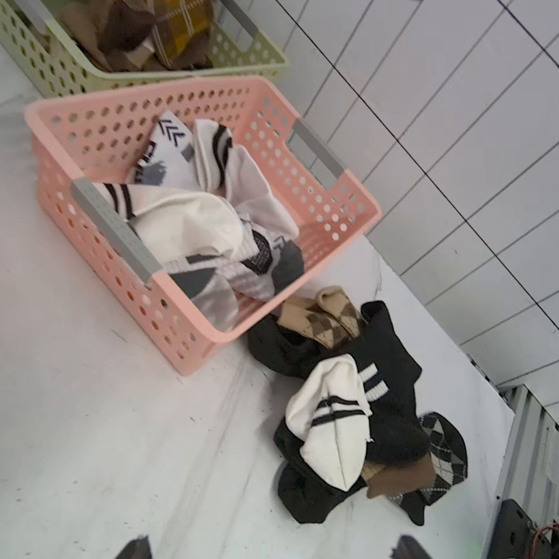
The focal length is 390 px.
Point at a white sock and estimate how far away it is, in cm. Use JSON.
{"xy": [327, 408], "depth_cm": 32.3}
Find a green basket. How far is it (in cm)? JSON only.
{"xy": [62, 73], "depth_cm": 35.3}
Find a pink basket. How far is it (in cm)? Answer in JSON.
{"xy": [90, 129], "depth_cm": 32.0}
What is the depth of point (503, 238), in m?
0.523
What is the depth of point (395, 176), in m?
0.572
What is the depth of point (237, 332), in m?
0.266
